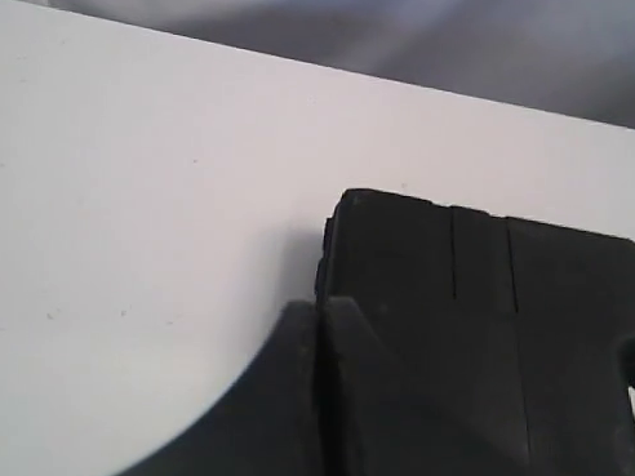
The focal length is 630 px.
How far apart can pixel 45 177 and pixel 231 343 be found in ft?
0.627

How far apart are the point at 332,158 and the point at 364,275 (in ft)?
0.555

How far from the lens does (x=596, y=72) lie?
792 millimetres

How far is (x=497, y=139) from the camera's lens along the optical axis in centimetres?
56.8

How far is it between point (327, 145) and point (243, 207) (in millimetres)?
102

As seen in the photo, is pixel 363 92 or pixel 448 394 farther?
pixel 363 92

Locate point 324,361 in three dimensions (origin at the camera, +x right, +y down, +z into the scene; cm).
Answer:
(0.1, 1.9, 10.0)

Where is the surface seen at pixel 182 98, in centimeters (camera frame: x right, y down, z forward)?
(-11.5, -11.9, 53.8)

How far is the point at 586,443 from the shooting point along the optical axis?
337 mm

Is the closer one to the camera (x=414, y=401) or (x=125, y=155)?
(x=414, y=401)

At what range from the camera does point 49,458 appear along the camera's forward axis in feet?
1.139

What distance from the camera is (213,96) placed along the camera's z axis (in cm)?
54.6

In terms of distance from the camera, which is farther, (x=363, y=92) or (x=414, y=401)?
(x=363, y=92)

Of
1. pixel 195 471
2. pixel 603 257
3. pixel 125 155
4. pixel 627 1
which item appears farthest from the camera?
pixel 627 1

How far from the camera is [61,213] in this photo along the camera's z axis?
44.5 centimetres

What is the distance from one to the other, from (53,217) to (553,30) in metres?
0.600

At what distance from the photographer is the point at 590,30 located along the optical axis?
0.742 metres

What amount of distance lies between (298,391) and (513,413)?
0.284 m

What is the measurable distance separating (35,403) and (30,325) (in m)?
0.050

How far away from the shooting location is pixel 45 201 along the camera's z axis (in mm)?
449

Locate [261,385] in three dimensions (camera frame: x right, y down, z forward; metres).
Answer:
(-0.007, 0.019, 0.085)

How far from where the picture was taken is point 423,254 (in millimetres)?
393

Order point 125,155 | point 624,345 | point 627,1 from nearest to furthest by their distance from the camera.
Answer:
1. point 624,345
2. point 125,155
3. point 627,1
